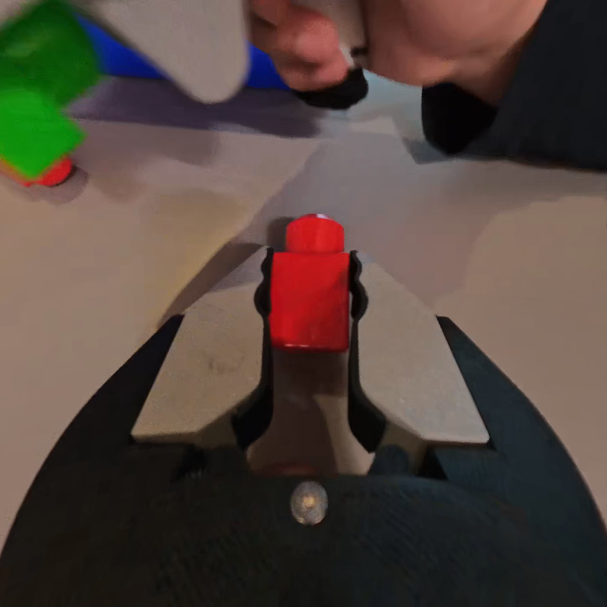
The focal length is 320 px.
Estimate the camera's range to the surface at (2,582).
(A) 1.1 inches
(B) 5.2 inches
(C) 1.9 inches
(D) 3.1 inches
(C)
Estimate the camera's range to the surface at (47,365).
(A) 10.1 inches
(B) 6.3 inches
(B)
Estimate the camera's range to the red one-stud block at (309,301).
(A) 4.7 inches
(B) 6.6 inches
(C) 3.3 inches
(A)
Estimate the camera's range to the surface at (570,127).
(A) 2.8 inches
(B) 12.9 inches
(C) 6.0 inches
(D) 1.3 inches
(C)
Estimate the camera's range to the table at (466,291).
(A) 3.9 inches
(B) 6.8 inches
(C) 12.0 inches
(B)
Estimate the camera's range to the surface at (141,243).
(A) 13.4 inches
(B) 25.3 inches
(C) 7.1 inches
(C)
